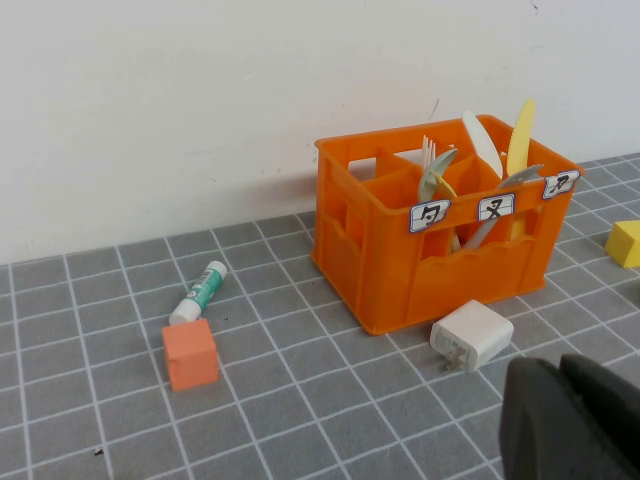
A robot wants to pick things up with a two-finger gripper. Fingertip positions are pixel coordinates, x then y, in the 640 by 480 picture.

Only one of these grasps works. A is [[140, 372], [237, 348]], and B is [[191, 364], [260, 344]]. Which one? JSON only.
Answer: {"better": "A", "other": "finger_hits_object"}

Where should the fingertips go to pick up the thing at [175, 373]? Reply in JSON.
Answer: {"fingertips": [[154, 371], [227, 354]]}

